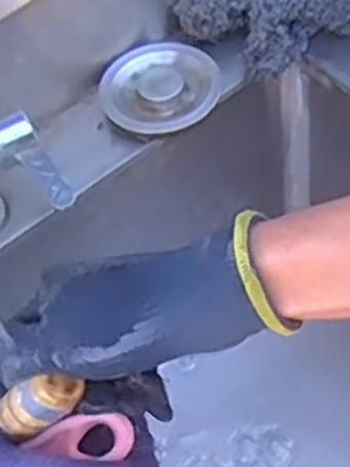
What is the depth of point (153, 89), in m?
0.554
